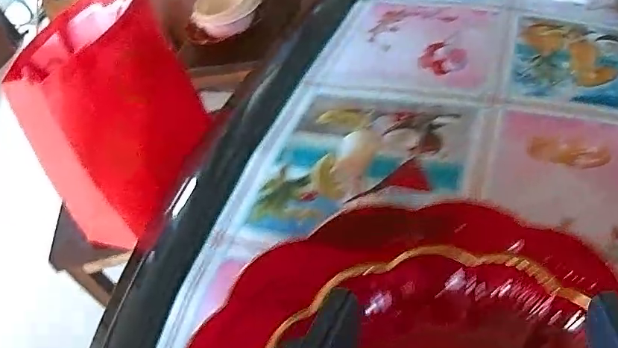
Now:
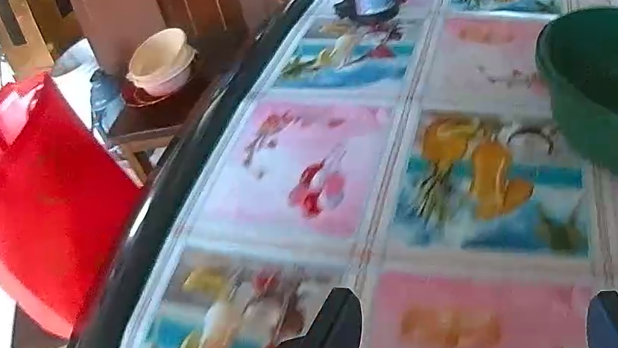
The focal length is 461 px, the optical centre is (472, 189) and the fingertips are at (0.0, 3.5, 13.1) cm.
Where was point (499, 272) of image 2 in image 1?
[602, 119]
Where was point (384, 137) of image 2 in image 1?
[494, 30]
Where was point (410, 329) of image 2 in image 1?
[535, 150]
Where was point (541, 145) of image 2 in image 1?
out of view
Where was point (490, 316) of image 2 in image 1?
[599, 145]
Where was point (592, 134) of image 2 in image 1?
out of view
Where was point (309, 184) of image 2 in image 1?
[433, 55]
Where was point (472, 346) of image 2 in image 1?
[586, 164]
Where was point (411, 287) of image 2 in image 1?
[533, 122]
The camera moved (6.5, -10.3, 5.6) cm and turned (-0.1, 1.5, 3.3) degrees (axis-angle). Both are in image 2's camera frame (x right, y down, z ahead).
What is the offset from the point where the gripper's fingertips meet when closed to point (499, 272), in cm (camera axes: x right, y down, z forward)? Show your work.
Same point in image 1: (602, 119)
Lens distortion: small
Without the rotation = (602, 119) rotated by (0.1, -1.5, -3.3) degrees = (585, 112)
Parallax in y = 112 - 272 = -160 px
Pixels from centre = 112 - 189 = -77 px
Depth = (focal length * move down - pixels from centre * move ahead) / parallax = (461 * (-10.3) - (-77) * 5.6) / (-160) = (-4748.3 - (-431.2)) / (-160) = -4317.1 / (-160) = 27.0 cm
Right of the camera = (x - centre x) * depth / focal length = (499 - 472) * 27.0 / 461 = 1.6 cm
Down from the camera = (y - centre y) * depth / focal length = (272 - 189) * 27.0 / 461 = 4.9 cm
From the fingertips = (right, down, depth) - fingertips = (1.6, 4.9, 27.0) - (0.0, 3.5, 13.1) = (1.6, 1.4, 13.9) cm
Would the fingertips close on that exact spot? no
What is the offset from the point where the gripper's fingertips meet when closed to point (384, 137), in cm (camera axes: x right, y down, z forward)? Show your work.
Same point in image 1: (494, 30)
Lens distortion: too large to triangulate
Depth ~ 33.4 cm
Right of the camera = (x - centre x) * depth / focal length = (384 - 472) * 33.4 / 461 = -6.4 cm
Down from the camera = (y - centre y) * depth / focal length = (137 - 189) * 33.4 / 461 = -3.8 cm
From the fingertips = (right, down, depth) - fingertips = (-6.4, -3.8, 33.4) - (0.0, 3.5, 13.1) = (-6.4, -7.3, 20.3) cm
Would the fingertips close on that exact spot? no
